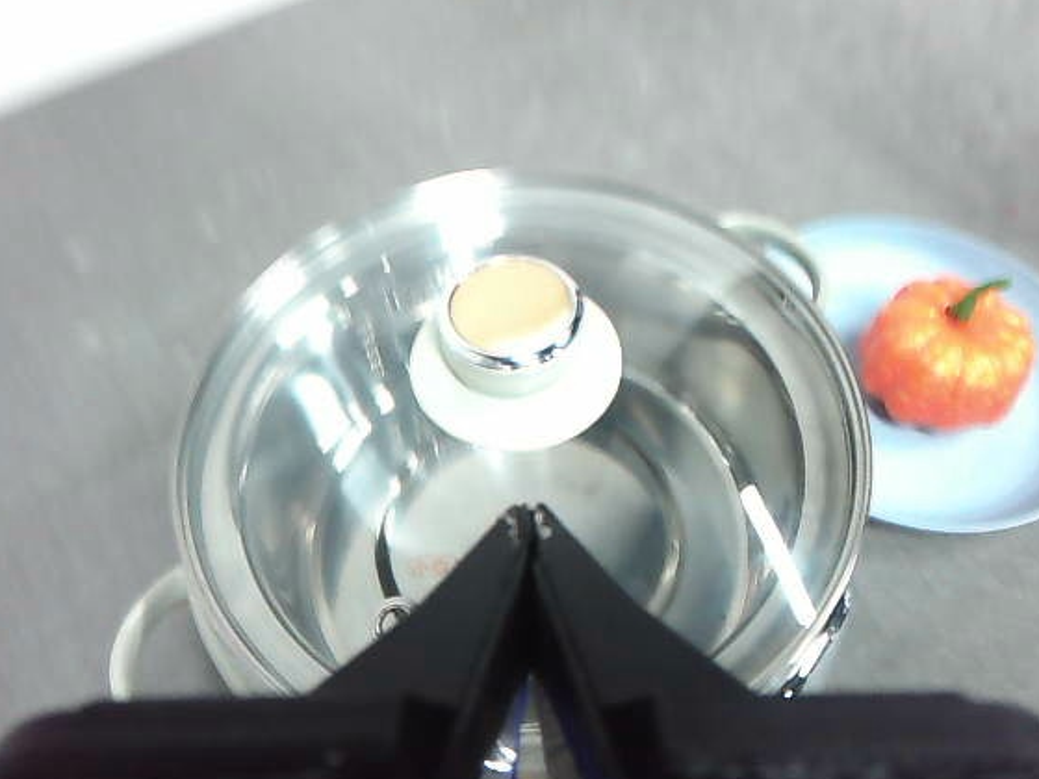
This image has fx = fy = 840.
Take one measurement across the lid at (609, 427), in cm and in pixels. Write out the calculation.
Physical size: about 24.1 cm
Endpoints: (185, 433), (864, 425)
Apparent size = sqrt((864 - 185)^2 + (433 - 425)^2) = 679 px
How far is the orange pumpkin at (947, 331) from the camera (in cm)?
43.7
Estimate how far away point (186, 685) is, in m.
0.387
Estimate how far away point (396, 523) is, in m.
0.383
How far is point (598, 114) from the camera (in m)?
0.622
